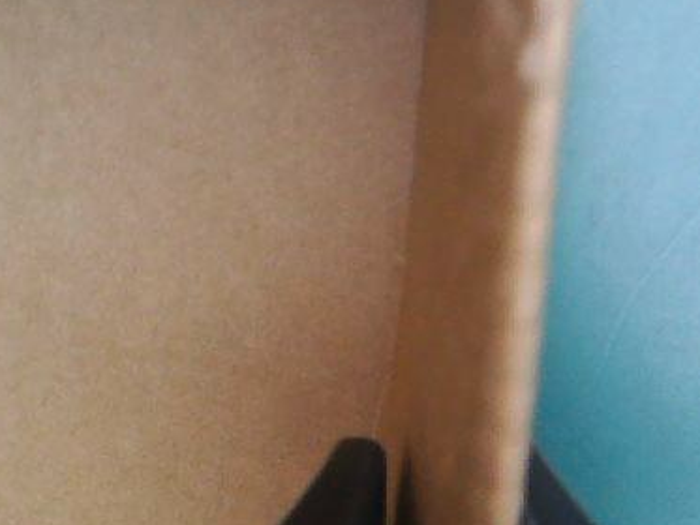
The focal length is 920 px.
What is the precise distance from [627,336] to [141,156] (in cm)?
11.0

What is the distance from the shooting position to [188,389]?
0.666 ft

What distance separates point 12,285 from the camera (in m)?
0.211

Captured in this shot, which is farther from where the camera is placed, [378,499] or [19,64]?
[19,64]

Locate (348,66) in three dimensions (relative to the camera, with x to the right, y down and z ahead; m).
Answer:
(0.000, -0.041, 0.196)

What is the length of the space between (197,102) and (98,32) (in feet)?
0.089

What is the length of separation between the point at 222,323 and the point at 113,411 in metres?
0.031

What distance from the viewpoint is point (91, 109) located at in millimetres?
208

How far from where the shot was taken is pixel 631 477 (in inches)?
7.33

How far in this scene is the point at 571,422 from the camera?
189 mm

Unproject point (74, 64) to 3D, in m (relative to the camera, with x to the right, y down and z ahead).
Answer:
(-0.060, -0.043, 0.209)

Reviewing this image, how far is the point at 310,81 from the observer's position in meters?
0.198

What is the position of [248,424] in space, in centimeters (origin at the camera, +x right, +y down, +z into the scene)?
(-2.1, 3.5, 20.0)

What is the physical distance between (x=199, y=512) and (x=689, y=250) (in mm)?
117

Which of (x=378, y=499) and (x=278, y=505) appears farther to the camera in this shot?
(x=278, y=505)

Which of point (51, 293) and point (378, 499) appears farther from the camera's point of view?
point (51, 293)

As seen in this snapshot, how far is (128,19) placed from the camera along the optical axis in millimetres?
206

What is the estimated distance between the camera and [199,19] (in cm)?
20.3

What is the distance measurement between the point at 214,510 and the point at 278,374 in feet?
0.106

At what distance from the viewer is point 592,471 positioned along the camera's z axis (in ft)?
0.616
